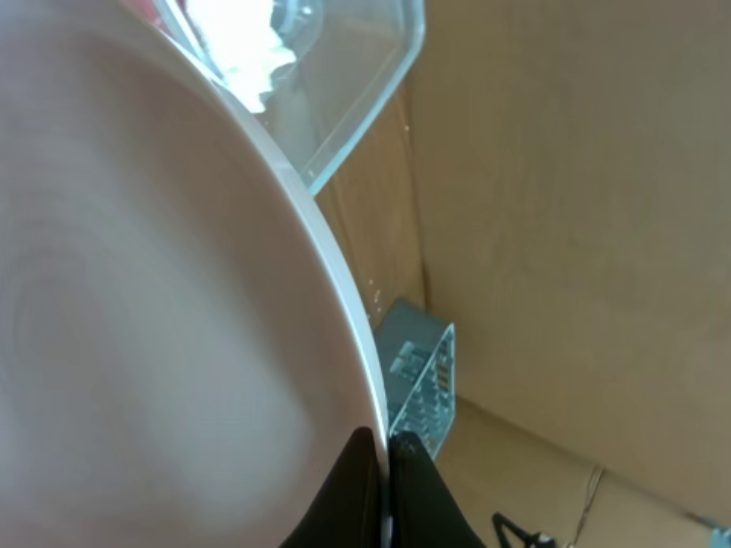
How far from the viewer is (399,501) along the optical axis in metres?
0.07

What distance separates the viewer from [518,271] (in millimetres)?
752

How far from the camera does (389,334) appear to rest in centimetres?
81.1

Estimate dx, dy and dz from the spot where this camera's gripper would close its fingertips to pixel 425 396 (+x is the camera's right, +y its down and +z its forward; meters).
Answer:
(0.109, 0.192, 0.813)

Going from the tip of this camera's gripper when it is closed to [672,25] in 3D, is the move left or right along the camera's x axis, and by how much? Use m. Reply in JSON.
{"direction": "right", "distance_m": 0.243}

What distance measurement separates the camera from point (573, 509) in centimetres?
114.7

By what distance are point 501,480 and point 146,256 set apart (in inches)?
50.19

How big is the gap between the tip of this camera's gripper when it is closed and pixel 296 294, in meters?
0.04

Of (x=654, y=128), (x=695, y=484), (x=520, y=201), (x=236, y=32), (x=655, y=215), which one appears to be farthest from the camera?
(x=695, y=484)

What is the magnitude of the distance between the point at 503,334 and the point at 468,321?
0.07 m

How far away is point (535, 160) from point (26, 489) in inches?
21.79

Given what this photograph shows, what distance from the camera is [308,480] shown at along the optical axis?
11.5cm

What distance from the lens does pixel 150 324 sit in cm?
11.8

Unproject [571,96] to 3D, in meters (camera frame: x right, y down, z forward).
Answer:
(0.205, -0.176, 0.482)

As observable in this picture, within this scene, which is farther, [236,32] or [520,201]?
[520,201]

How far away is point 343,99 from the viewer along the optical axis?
361mm

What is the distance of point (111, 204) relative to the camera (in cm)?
11.2

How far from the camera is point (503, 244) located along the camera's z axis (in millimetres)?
723

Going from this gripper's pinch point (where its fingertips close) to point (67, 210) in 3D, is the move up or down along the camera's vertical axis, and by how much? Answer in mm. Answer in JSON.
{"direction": "up", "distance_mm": 48}

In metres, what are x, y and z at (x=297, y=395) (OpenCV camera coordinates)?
(-0.015, 0.027, 0.111)

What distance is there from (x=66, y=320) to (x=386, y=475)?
9.0cm

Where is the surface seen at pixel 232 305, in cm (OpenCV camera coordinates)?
(-2.9, 0.7, 11.1)

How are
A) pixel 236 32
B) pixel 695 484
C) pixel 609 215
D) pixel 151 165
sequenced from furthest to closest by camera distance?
pixel 695 484 > pixel 609 215 > pixel 236 32 > pixel 151 165

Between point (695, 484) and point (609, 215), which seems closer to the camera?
point (609, 215)

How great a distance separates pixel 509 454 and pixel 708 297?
79.5 cm

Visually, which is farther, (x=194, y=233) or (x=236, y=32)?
(x=236, y=32)

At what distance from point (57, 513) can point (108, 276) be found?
0.242ft
